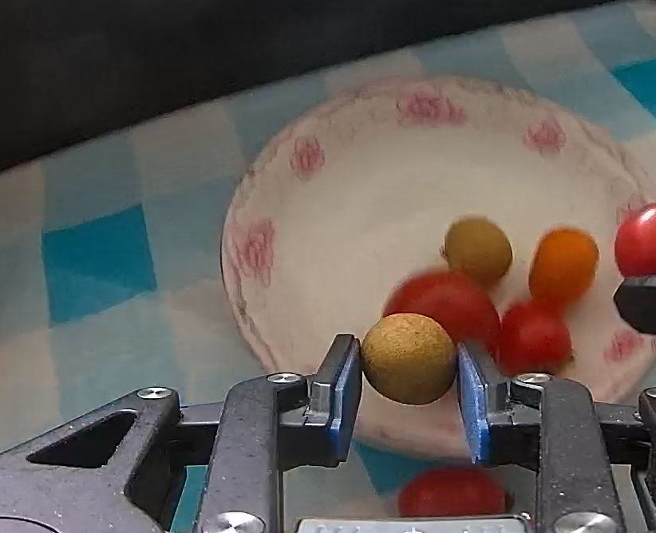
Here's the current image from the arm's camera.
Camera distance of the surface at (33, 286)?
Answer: 26.5 cm
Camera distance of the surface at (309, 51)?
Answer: 31.7 cm
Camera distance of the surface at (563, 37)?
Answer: 34.0 cm
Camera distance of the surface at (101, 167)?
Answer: 30.5 cm
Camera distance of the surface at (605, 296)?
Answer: 22.9 cm
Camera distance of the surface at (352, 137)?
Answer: 27.9 cm
